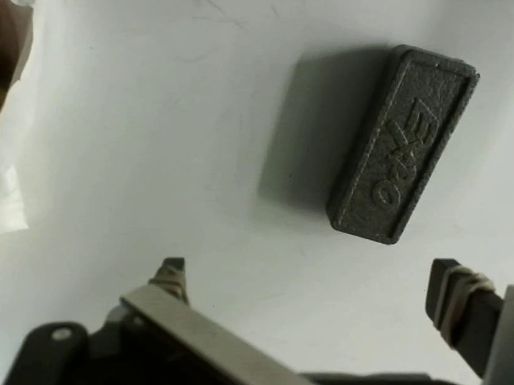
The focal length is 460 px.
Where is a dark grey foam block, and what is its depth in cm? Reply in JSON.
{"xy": [428, 81], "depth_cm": 27.9}
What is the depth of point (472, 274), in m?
0.143
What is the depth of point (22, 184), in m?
0.372
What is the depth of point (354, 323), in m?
0.387
